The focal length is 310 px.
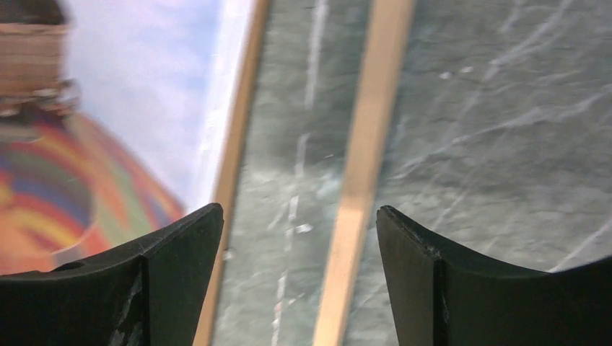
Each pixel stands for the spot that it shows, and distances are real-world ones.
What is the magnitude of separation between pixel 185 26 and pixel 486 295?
182 mm

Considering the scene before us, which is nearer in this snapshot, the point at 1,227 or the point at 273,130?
the point at 273,130

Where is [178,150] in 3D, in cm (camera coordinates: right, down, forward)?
(-8.3, -1.3, 19.5)

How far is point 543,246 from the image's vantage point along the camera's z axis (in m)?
0.184

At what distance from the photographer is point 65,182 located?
8.46 inches

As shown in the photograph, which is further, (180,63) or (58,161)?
(58,161)

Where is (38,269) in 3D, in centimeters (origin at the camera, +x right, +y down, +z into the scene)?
(-21.7, 7.8, 24.6)

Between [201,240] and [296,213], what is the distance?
0.285 feet

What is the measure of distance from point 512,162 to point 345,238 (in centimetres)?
10.2

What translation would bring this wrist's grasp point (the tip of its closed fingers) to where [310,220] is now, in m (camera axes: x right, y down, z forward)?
(0.005, 0.013, 0.052)

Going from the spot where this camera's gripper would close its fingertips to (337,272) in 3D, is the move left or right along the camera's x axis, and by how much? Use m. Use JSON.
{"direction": "right", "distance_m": 0.022}

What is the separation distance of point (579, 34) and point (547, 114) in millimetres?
38

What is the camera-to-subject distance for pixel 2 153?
21.5cm

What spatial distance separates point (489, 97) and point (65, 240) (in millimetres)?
300

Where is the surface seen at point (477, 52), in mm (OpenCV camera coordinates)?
(84, -60, 156)

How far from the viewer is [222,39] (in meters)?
0.169

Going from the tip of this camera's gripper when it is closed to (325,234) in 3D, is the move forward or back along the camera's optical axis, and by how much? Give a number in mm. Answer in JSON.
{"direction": "forward", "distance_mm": 54}

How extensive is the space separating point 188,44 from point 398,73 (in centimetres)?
11.6

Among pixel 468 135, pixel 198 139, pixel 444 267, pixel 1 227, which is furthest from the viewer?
pixel 1 227

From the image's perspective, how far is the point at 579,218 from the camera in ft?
0.577

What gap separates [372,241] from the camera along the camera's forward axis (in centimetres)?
20.0

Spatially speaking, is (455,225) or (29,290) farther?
(455,225)

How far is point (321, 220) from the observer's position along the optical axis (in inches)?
7.88

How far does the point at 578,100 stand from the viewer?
0.157 metres

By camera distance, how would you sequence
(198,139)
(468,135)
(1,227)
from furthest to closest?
(1,227), (198,139), (468,135)

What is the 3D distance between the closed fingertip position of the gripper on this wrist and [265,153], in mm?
56

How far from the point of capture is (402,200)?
0.616 feet
